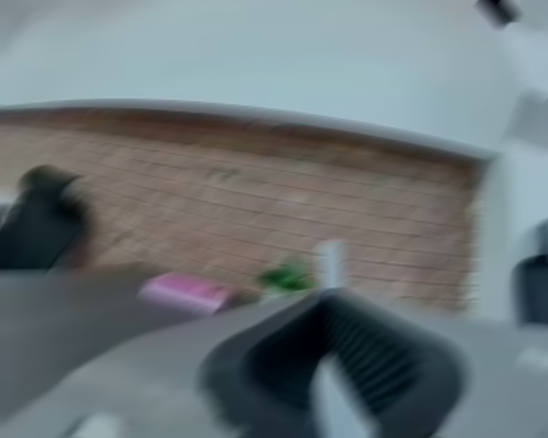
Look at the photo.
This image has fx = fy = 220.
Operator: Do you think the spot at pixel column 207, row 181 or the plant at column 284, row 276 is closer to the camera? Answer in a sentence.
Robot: Comparing how far the spot at pixel column 207, row 181 and the plant at column 284, row 276 are from the camera, the nearer is the plant at column 284, row 276.
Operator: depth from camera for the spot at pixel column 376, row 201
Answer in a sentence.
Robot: The camera's distance to the spot at pixel column 376, row 201 comes out to 774 millimeters.
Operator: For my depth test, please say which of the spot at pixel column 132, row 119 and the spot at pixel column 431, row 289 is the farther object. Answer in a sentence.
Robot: Measured from the camera, the farther of the spot at pixel column 132, row 119 and the spot at pixel column 431, row 289 is the spot at pixel column 132, row 119.
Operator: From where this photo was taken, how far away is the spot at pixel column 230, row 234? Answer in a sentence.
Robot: The distance between the lens and the spot at pixel column 230, row 234 is 867 millimeters.
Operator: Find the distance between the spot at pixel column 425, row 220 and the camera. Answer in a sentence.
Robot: Along the camera's viewing axis, the spot at pixel column 425, row 220 is 730 millimeters out.
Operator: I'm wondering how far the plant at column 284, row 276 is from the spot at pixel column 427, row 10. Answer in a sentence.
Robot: The 3D distance between the spot at pixel column 427, row 10 and the plant at column 284, row 276 comes to 1460 millimeters.
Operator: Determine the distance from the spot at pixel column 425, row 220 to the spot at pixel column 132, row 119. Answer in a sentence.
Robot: Going straight from the spot at pixel column 425, row 220 to the spot at pixel column 132, row 119 covers 1478 millimeters.
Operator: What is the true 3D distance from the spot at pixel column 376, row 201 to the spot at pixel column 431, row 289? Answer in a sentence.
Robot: The spot at pixel column 376, row 201 and the spot at pixel column 431, row 289 sit about 417 millimeters from each other.
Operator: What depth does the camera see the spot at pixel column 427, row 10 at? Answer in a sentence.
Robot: Along the camera's viewing axis, the spot at pixel column 427, row 10 is 639 millimeters out.
